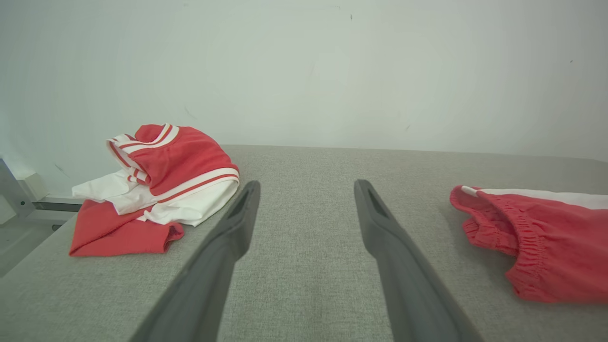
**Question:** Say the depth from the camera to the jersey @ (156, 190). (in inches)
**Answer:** About 10.3 in from the camera.

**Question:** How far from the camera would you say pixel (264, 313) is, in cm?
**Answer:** It's 19.2 cm away.

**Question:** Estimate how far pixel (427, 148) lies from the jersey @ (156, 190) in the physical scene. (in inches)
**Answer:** Somewhere around 26.0 in.

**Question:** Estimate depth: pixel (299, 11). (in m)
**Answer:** Roughly 0.502 m.

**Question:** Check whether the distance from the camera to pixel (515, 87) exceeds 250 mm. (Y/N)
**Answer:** Y

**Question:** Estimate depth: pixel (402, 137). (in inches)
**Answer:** About 25.2 in.

